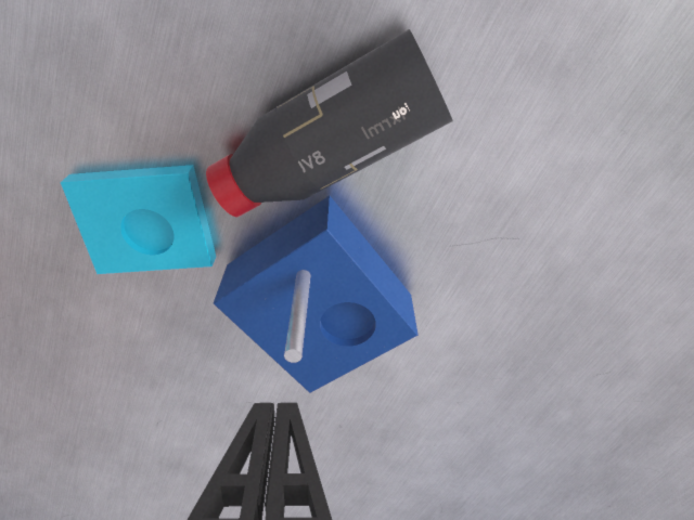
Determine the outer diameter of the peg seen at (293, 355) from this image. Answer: approx. 8 mm
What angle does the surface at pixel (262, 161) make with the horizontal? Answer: approx. 32 degrees
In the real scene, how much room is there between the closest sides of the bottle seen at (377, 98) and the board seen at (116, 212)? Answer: approx. 17 mm
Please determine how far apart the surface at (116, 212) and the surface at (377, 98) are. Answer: approx. 163 mm
